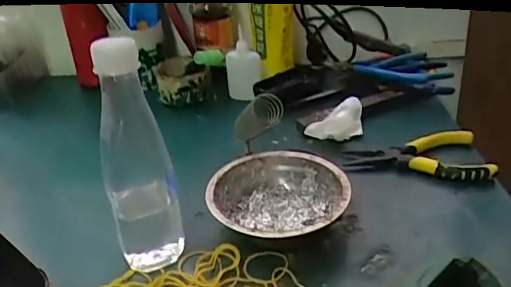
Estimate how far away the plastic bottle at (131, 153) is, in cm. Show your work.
Edges: (102, 38), (160, 269)
Actual size ~ 18.8 cm
Size in the image = sqrt((160 - 102)**2 + (269 - 38)**2) = 238 px
Focal length ~ 490 px
Depth = focal length * actual size / size in the image = 490 * 18.8 / 238 = 38.7 cm
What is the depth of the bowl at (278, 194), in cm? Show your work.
Edges: (205, 192), (352, 192)
Actual size ~ 13.8 cm
Size in the image = 352 - 205 = 147 px
Depth = focal length * actual size / size in the image = 490 * 13.8 / 147 = 46.0 cm
